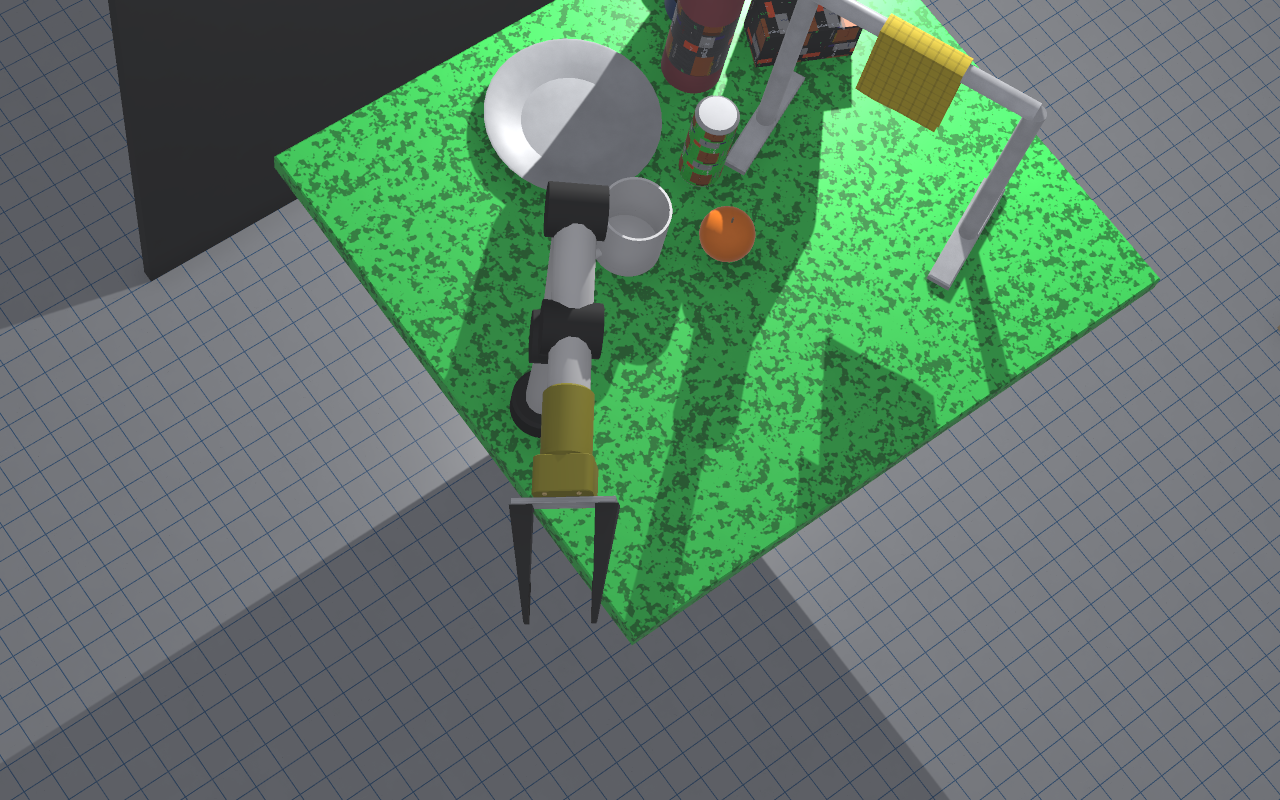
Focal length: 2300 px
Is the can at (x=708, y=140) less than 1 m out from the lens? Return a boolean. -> false
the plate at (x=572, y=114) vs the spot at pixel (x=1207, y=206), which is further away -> the spot at pixel (x=1207, y=206)
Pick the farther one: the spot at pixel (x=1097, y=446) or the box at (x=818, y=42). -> the spot at pixel (x=1097, y=446)
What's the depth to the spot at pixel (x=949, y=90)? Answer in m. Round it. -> ~2.5 m
